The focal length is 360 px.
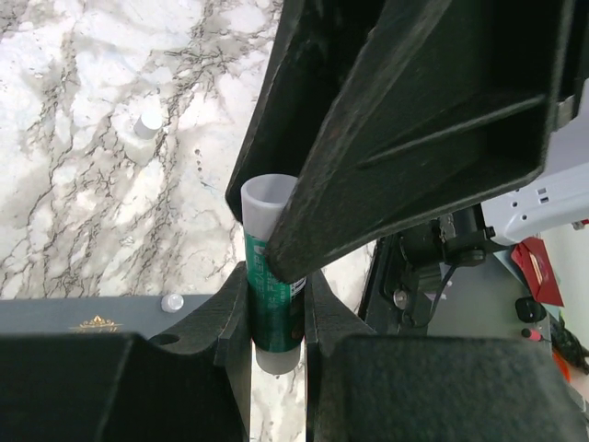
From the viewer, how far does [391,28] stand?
0.077 m

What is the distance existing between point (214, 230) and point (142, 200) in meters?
0.075

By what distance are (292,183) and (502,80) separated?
0.205ft

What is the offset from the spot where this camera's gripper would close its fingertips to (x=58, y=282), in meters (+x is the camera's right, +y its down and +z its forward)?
(-0.174, 0.024, 0.120)

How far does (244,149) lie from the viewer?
0.375 ft

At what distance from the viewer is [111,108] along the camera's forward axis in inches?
13.15

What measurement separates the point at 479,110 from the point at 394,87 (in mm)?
26

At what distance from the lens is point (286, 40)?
0.107m

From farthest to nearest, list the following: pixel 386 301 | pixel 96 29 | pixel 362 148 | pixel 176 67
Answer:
pixel 386 301 → pixel 176 67 → pixel 96 29 → pixel 362 148

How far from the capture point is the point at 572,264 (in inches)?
95.26

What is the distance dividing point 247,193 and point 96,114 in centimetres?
29.4

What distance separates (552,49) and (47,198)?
0.323 metres

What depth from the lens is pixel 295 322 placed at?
8.6 centimetres

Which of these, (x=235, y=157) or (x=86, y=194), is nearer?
(x=86, y=194)

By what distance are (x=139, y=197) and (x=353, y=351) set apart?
33.1 centimetres

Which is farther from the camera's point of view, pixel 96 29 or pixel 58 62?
pixel 96 29

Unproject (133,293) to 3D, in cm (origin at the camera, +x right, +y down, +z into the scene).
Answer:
(-13.7, 5.7, 30.1)

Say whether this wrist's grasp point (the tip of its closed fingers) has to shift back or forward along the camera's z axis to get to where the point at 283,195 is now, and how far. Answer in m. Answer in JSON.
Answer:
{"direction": "back", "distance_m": 0.046}

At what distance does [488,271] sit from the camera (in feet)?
2.402

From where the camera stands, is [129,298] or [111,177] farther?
[111,177]

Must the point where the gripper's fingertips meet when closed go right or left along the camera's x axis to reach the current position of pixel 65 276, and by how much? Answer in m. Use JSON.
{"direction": "left", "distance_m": 0.171}

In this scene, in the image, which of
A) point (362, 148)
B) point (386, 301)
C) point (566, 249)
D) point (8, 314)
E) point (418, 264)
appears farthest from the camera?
point (566, 249)

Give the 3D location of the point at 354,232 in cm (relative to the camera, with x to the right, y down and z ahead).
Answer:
(1.6, 0.2, 10.0)

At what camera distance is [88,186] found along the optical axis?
302mm

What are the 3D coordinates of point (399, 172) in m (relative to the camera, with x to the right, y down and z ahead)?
(0.028, -0.014, 0.098)

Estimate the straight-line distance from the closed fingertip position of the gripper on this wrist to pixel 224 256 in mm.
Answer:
227

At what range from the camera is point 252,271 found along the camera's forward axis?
10.9cm
